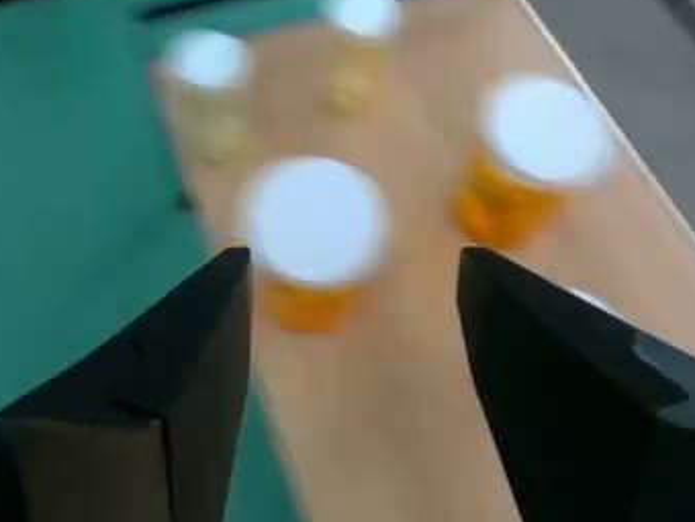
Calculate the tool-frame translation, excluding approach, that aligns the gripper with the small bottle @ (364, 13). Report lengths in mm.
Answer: right by 12 millimetres, up by 22 millimetres
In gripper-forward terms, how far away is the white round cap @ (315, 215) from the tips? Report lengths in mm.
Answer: 99 millimetres
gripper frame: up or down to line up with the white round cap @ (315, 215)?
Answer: down
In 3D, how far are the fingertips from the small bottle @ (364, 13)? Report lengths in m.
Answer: 0.177 metres
